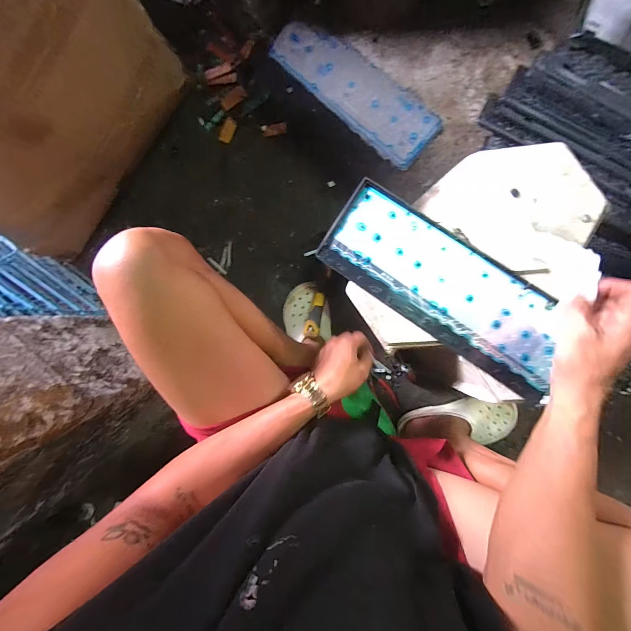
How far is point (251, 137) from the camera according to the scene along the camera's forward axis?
0.741 m

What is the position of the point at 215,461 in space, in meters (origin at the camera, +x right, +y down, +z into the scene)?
(-0.117, 0.172, 0.356)

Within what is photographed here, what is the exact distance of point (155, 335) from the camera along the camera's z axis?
0.352 meters

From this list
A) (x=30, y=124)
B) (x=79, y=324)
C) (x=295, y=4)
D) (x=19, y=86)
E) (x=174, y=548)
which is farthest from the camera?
(x=295, y=4)

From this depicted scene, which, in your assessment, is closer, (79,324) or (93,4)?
(93,4)

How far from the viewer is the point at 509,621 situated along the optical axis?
0.921 ft

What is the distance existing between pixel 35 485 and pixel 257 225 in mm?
616

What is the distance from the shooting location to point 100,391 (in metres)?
0.443

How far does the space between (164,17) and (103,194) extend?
18.95 inches

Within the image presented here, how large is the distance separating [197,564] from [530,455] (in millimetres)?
342

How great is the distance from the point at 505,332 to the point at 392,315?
16.6cm

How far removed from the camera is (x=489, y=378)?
0.468 meters

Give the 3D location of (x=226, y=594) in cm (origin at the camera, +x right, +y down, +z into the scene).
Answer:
(-5.6, 17.6, 19.1)

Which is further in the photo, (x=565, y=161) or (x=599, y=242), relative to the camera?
(x=599, y=242)

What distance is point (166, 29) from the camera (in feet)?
2.491

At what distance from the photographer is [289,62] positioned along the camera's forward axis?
70.4 cm

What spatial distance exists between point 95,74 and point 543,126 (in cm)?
80.5

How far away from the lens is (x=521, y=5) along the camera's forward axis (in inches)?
26.68

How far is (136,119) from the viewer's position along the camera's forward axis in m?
0.617

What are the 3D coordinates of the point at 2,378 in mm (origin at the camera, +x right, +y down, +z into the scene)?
(-372, 75, 360)

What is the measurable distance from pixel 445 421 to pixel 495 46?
834 mm

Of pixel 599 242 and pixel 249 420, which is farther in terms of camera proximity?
pixel 599 242

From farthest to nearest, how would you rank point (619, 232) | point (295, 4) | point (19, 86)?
point (295, 4) → point (619, 232) → point (19, 86)
